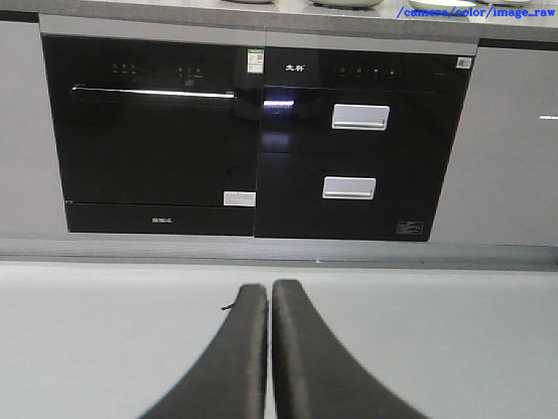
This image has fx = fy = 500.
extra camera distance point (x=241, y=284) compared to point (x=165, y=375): 1.1 ft
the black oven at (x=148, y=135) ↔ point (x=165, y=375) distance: 2.1 ft
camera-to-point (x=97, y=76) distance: 4.3 ft
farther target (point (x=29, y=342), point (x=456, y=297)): Point (x=456, y=297)
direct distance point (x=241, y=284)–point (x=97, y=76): 2.5 ft
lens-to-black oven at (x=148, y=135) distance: 4.6 ft
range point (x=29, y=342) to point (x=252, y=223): 2.3 ft
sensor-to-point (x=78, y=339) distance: 4.3 ft
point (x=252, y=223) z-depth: 5.3 ft
